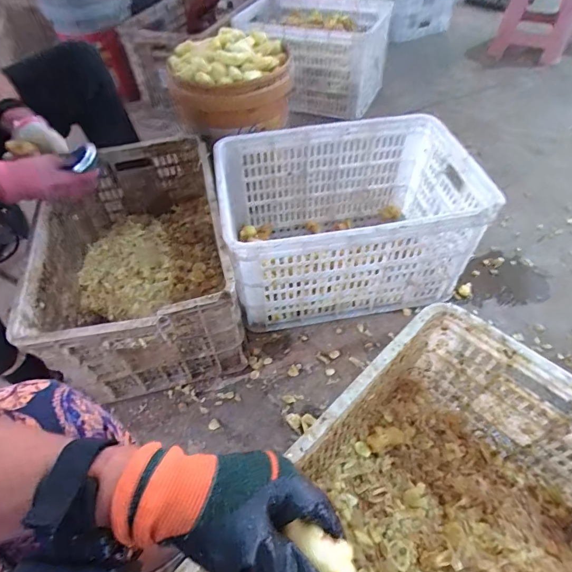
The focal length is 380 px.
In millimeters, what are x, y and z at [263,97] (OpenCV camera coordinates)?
(-54, -442, 890)

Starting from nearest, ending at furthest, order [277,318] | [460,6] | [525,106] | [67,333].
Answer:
[67,333] < [277,318] < [525,106] < [460,6]

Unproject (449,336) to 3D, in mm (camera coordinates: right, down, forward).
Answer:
(251, 78, 580)

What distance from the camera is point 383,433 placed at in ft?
2.089

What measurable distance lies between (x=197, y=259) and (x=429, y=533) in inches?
27.71

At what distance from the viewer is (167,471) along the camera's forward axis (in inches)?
8.62

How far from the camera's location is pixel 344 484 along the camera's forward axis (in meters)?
0.614

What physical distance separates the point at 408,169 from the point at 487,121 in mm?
677

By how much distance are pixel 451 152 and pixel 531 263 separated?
14.68 inches

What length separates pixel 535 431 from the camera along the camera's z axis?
562 millimetres

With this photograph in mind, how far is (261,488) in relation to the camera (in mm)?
225

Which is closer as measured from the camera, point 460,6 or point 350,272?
point 350,272

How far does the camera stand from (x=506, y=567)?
1.579 ft

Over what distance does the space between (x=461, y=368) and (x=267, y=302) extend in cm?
38.1

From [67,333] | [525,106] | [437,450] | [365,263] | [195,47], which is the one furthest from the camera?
[525,106]

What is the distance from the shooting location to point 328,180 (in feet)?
3.240

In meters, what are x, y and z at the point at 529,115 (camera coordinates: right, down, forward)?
(0.934, -0.655, 1.472)

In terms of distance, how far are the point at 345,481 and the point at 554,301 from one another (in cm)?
66.1

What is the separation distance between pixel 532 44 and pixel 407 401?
1836 millimetres

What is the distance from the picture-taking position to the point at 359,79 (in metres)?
1.363

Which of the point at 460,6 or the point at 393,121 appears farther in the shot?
the point at 460,6

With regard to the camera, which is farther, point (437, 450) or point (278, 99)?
point (278, 99)

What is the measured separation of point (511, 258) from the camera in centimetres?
98.3
